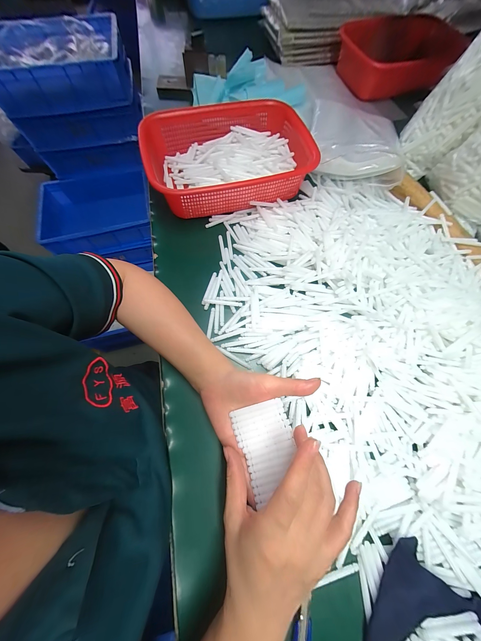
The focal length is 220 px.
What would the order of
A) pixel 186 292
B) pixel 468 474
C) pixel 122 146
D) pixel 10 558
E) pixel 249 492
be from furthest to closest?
pixel 122 146, pixel 186 292, pixel 468 474, pixel 249 492, pixel 10 558

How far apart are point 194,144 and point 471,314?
0.553 metres

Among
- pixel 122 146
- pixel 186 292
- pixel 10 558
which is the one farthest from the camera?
pixel 122 146

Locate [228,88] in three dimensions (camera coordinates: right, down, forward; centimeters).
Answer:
(-2.6, -51.2, 48.7)

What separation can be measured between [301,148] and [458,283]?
35.2 centimetres

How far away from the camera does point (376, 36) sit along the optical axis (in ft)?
1.795

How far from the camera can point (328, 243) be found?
1.185ft

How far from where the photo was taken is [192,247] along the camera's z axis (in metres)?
0.400

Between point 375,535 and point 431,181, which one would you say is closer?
point 375,535

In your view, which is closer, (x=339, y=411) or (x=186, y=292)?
(x=339, y=411)

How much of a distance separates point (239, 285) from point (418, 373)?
279 millimetres

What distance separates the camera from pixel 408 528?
0.806 feet

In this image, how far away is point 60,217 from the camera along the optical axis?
37.88 inches

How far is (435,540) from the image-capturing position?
243mm

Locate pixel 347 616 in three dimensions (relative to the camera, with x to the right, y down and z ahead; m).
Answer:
(0.108, 0.301, 0.223)

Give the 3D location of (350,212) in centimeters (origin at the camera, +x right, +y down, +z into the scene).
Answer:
(19.2, -18.9, 38.5)

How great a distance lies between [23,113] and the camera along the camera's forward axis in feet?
2.322

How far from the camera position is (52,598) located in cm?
12.7

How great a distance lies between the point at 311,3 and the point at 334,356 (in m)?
0.942

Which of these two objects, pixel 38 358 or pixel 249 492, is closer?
pixel 38 358

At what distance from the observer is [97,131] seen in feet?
2.546

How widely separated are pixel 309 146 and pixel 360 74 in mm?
309

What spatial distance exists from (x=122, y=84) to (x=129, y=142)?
15.0cm
